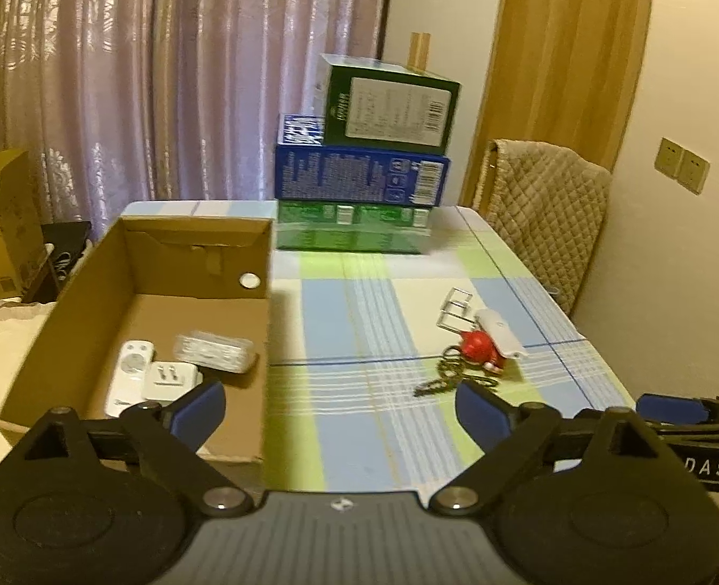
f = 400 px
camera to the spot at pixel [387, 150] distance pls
59.5 cm or so.

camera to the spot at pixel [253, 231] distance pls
49.1 cm or so.

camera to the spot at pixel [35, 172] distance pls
127.5 cm or so.

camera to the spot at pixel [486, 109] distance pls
79.4 cm or so.

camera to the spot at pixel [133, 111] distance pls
129.4 cm or so.

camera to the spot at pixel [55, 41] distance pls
97.9 cm or so.

